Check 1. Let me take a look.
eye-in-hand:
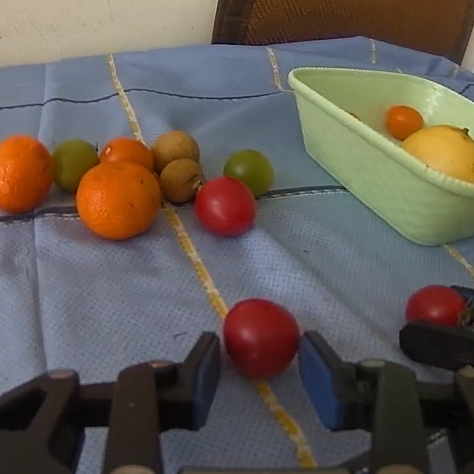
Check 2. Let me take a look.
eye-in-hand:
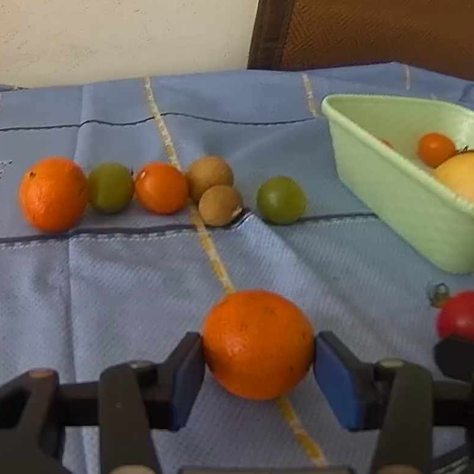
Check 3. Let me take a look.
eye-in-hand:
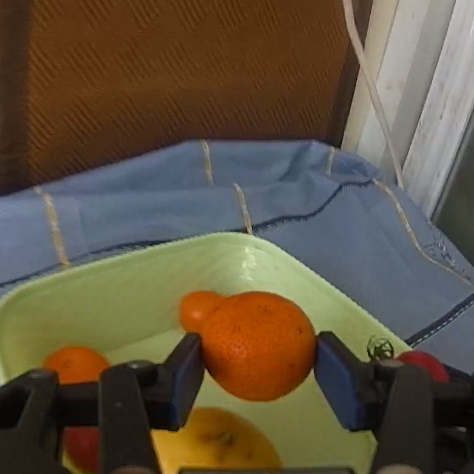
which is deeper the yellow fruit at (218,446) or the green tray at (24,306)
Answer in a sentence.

Out of the yellow fruit at (218,446) and the green tray at (24,306), the one further from the camera is the green tray.

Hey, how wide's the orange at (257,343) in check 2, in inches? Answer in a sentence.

Width-wise, the orange at (257,343) in check 2 comes in at 1.4 inches.

